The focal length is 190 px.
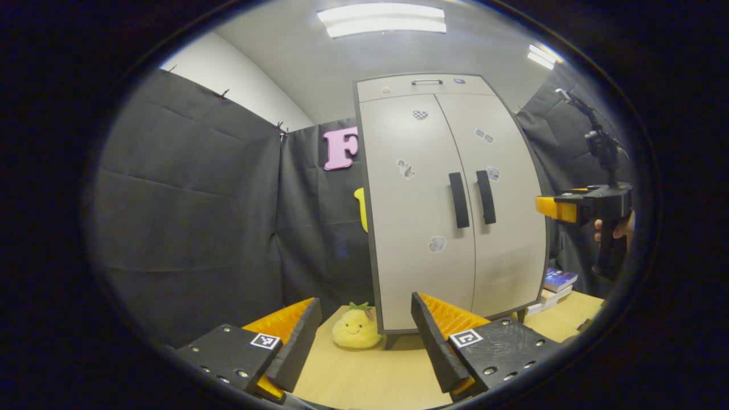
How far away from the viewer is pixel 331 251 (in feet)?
3.42

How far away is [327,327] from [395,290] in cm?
55.7

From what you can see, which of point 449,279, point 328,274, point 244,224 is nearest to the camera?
point 449,279

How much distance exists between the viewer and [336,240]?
1045 millimetres

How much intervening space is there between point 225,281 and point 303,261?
51.6 centimetres

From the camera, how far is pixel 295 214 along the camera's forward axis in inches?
41.90

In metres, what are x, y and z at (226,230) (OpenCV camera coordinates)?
(-0.636, 0.116, 0.677)

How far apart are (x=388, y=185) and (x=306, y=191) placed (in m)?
0.73

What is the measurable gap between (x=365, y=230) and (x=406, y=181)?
614 millimetres

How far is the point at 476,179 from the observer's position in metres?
0.42

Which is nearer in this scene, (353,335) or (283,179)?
(353,335)

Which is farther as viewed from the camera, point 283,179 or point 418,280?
point 283,179

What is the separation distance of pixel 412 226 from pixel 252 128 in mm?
1098

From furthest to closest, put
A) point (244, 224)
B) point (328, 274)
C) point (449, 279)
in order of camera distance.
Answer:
point (328, 274)
point (244, 224)
point (449, 279)

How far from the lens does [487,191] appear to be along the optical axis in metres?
0.39

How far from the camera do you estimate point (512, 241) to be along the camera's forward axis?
379 mm

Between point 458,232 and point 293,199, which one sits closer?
point 458,232

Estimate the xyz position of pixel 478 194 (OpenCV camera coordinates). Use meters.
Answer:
(0.311, -0.043, 0.415)

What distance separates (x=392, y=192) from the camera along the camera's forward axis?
0.47m

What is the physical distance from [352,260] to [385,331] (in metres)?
0.60

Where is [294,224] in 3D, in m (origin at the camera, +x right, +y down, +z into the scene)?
(-0.413, 0.108, 1.060)

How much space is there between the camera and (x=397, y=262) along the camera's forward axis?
452 mm

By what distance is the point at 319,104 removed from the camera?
76.65 inches
